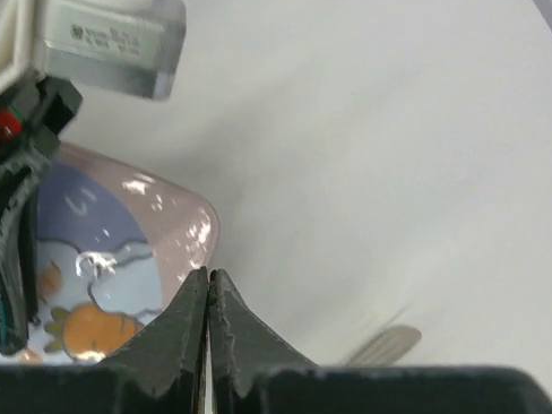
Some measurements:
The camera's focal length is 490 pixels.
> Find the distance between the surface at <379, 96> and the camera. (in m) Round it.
The surface at <379, 96> sits about 0.38 meters away.
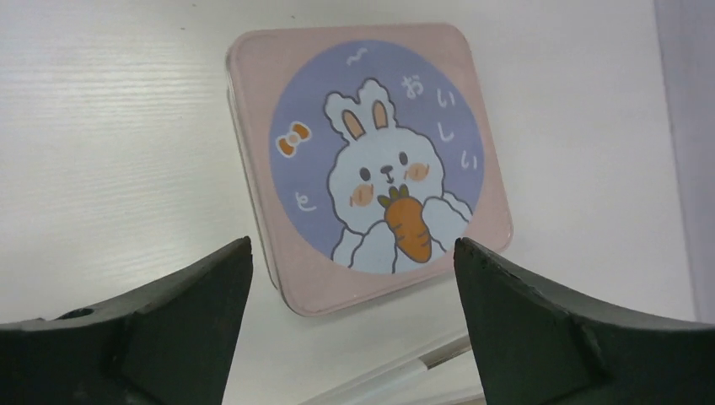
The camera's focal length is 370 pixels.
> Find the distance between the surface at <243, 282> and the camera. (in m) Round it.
The surface at <243, 282> sits about 0.14 meters away.
